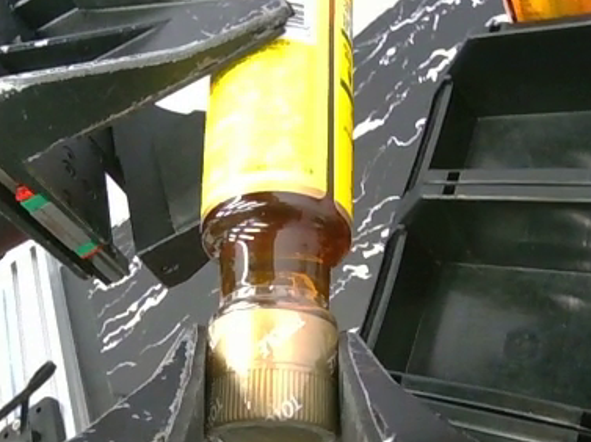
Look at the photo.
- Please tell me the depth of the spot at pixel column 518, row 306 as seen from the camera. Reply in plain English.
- About 36.9 centimeters from the camera.
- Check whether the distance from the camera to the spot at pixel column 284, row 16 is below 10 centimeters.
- No
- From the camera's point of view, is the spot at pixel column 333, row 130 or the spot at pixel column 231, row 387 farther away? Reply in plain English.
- The spot at pixel column 333, row 130 is the farther one.
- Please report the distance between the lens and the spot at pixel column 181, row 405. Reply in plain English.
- 9.3 centimeters, roughly.
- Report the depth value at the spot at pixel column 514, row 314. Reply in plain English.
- It's roughly 36.7 centimeters from the lens.
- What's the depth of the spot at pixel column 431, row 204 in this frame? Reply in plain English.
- That's 35.3 centimeters.
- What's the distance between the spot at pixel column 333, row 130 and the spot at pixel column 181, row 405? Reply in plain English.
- Approximately 8.6 centimeters.
